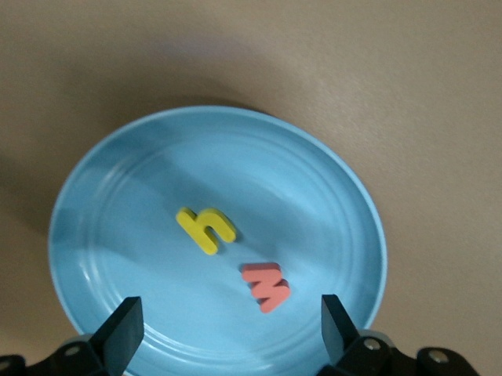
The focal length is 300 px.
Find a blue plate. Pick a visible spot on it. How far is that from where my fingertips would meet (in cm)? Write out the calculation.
Where the fingertips would meet: pixel (232, 299), depth ≈ 16.4 cm
Blue plate: pixel (302, 211), depth ≈ 18.5 cm
Ahead = object depth − fingertip depth = 18.5 − 16.4 = 2.1 cm
Right of the fingertips ≈ 4.1 cm
Down from the fingertips ≈ -4.6 cm
Total distance = √(ahead² + right² + down²) = √(2.1² + 4.1² + (-4.6)²) = 6.5 cm
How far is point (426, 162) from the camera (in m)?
0.178
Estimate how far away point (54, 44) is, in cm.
16.4
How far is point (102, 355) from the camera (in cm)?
11.0
